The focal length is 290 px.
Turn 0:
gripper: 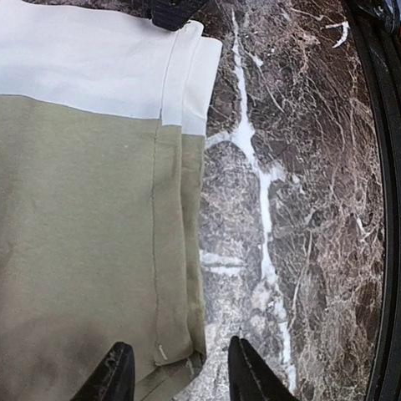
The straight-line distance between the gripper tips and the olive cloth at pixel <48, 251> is 0.072m.
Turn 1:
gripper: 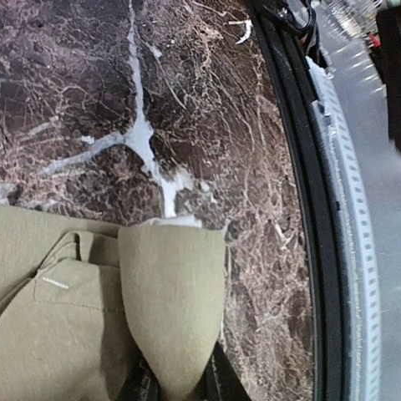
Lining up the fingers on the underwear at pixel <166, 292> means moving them 0.005m to the left and 0.035m up.
